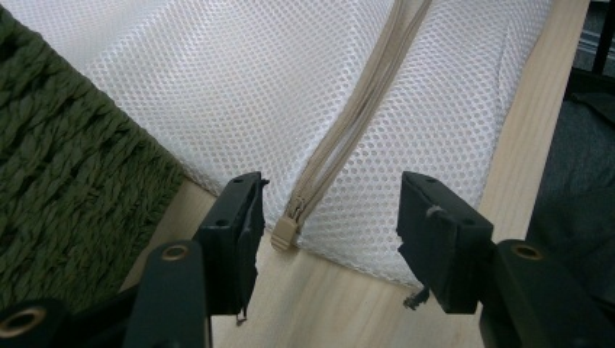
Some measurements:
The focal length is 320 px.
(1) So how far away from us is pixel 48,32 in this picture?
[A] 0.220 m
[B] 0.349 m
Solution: [A]
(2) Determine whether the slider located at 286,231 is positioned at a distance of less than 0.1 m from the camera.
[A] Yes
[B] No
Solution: [B]
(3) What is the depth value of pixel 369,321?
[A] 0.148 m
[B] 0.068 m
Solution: [A]
